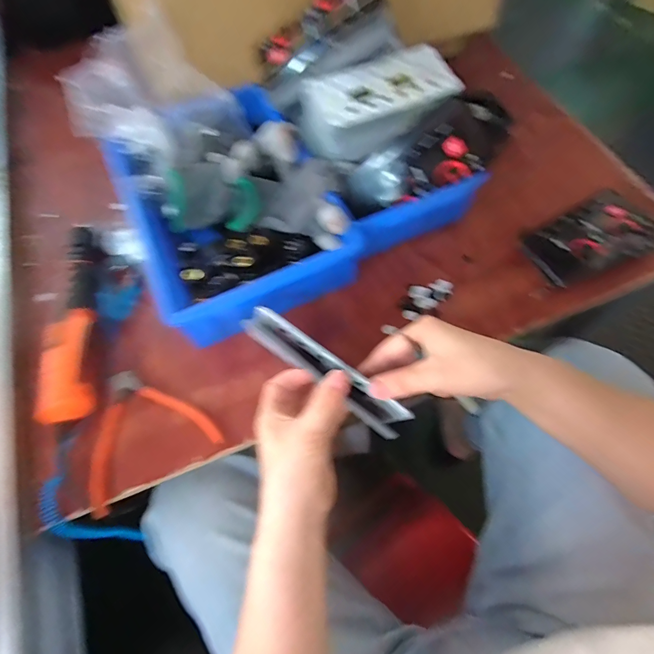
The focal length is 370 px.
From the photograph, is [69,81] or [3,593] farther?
[69,81]

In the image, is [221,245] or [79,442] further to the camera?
[221,245]

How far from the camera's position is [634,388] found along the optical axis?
388mm

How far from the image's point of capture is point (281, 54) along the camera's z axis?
41.9 centimetres

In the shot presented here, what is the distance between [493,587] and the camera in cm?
39.6

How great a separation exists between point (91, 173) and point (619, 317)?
1.425 m

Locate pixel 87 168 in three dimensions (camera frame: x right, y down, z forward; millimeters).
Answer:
(-321, -212, 499)

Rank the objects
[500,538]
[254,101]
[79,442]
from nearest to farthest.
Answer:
[79,442] → [500,538] → [254,101]

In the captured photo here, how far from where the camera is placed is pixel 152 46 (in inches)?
16.61

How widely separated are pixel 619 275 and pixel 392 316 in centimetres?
26.1

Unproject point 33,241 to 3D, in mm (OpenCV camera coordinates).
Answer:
(-378, -110, 480)

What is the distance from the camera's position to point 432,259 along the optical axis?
450mm

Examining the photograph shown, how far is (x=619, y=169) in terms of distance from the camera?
0.504 meters

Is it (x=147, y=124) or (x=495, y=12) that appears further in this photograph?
(x=495, y=12)

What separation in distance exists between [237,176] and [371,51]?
7.55 inches

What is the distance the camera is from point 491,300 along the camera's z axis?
17.10 inches

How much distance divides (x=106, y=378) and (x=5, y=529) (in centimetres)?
14.5

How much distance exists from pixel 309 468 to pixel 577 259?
1.228ft

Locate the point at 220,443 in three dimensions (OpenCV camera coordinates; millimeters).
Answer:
(-104, 114, 364)

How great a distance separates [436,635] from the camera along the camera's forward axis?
36.6cm

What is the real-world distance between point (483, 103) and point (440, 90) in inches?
7.52

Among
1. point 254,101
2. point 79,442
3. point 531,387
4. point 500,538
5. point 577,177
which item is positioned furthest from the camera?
point 577,177

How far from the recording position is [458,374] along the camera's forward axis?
0.912 feet
